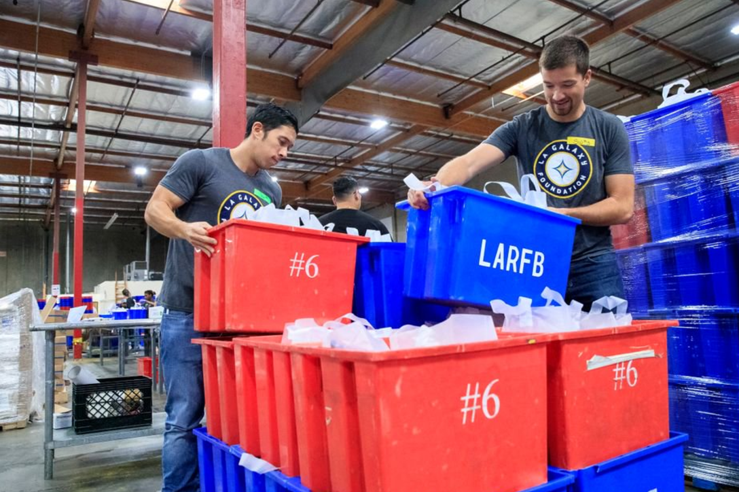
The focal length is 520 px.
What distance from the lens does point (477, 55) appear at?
7.07 metres

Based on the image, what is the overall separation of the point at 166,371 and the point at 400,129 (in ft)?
28.8

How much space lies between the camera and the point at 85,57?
6500mm

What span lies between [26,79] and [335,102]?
4.66 meters

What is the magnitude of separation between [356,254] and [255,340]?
26.7 inches

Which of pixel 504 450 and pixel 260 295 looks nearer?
pixel 504 450

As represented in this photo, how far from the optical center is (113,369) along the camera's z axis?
983cm

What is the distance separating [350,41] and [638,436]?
19.3 ft

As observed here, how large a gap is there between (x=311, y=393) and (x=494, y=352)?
392 millimetres

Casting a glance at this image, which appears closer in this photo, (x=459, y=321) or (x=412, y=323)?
(x=459, y=321)

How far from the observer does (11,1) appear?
5794 millimetres

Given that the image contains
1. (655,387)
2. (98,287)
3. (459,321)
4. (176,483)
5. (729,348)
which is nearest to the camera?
(459,321)

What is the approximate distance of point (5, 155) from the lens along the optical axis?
11.6 meters

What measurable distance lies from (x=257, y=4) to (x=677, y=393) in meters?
5.39

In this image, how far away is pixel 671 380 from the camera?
3.06 meters

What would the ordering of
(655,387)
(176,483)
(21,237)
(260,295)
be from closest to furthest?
1. (655,387)
2. (260,295)
3. (176,483)
4. (21,237)

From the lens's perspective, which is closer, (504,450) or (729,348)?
(504,450)

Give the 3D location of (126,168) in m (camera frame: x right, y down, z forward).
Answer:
(-5.80, -1.84, 12.50)

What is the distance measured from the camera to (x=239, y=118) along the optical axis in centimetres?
289

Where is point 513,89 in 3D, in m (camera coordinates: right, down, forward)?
(2.30, -2.50, 8.18)

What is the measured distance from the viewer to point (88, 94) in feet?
27.9

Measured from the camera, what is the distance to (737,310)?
9.05ft

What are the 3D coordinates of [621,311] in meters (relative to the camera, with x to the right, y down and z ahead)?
(0.68, 0.18, 1.38)
